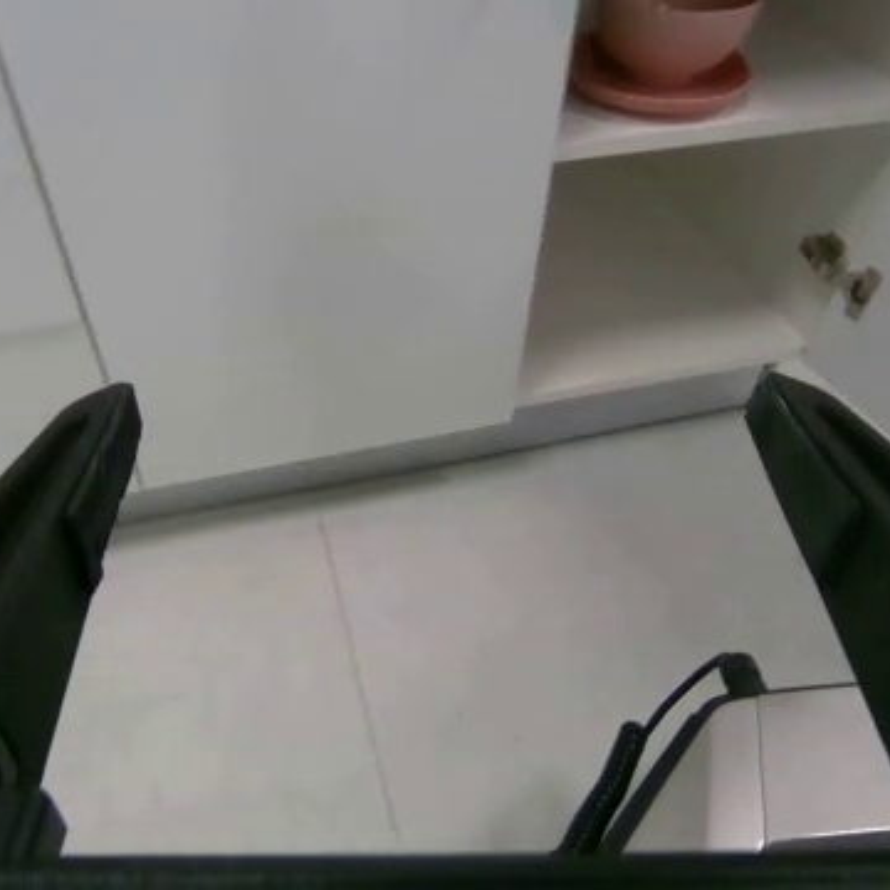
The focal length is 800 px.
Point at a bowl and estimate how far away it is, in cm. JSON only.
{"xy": [668, 38], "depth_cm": 66.4}
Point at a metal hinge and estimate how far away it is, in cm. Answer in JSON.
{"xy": [822, 248], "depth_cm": 85.1}
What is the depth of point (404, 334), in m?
0.718
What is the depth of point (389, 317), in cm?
70.0
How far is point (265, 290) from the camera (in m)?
0.644
